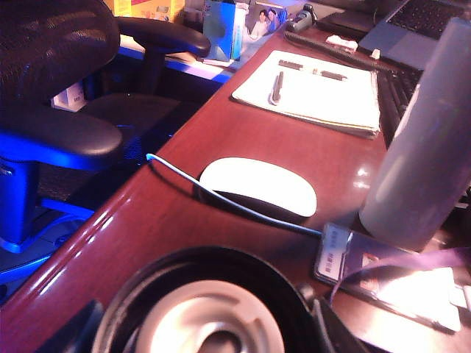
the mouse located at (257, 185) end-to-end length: 11 cm
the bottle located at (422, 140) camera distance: 25 cm
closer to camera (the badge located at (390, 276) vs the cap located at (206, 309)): the cap
